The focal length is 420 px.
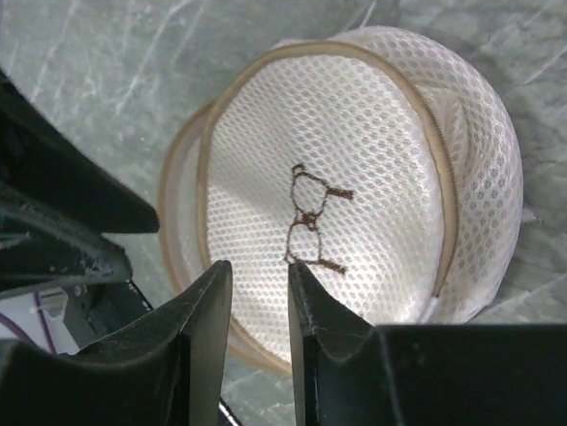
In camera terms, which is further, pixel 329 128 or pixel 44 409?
pixel 329 128

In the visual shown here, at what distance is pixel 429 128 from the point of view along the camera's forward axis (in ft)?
0.542

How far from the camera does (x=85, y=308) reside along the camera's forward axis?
0.416m

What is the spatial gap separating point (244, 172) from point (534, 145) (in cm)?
14.4

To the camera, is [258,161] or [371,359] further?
[258,161]

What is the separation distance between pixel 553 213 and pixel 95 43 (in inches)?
15.39

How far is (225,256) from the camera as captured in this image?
0.849 ft

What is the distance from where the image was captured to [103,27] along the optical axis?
0.377 meters

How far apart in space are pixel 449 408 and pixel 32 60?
0.575m

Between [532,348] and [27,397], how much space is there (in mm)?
42

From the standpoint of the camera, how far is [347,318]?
9.1 centimetres

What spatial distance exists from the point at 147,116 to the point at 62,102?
0.158m

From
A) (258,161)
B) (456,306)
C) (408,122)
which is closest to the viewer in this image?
(408,122)

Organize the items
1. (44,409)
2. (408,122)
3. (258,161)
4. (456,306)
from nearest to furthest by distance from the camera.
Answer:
(44,409) < (408,122) < (456,306) < (258,161)

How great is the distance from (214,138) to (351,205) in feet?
0.312

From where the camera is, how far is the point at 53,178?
0.582ft

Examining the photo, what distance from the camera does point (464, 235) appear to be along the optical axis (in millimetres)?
186

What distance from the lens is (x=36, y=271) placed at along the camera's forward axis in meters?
0.164

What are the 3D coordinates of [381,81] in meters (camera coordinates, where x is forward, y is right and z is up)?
(0.175, 0.040, 0.055)

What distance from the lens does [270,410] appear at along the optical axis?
0.909 feet

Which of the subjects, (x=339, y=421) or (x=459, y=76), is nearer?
(x=339, y=421)

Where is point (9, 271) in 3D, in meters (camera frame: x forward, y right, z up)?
(0.165, -0.110, -0.023)

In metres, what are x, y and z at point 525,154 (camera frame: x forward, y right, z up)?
(0.177, 0.101, 0.024)
